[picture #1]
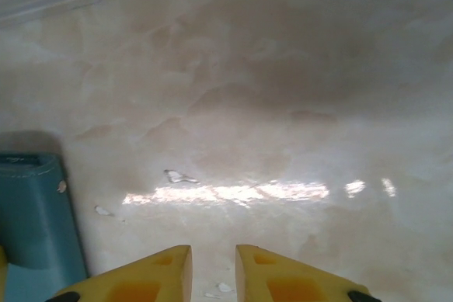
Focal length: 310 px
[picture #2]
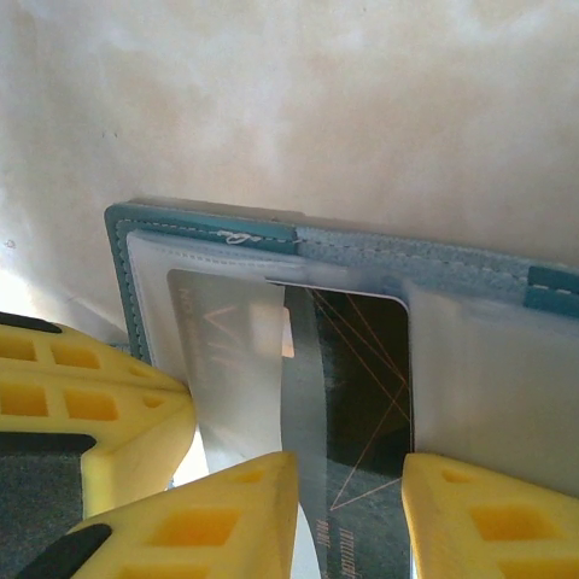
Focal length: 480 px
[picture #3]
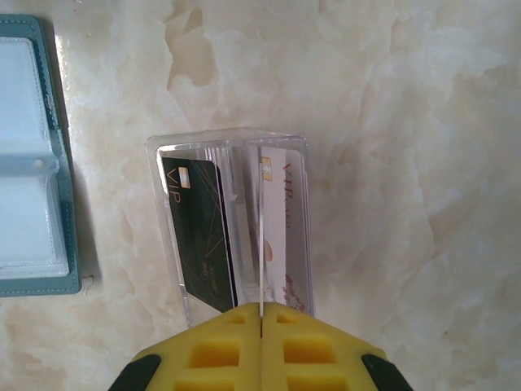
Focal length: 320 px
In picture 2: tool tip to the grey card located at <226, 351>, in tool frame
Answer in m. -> Left 0.029 m, up 0.015 m, forward 0.021 m.
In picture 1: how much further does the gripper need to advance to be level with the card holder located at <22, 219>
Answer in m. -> About 0.055 m.
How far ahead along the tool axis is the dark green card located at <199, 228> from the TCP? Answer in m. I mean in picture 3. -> About 0.073 m.
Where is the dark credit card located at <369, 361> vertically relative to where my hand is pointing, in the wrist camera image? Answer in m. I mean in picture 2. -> Up 0.024 m.
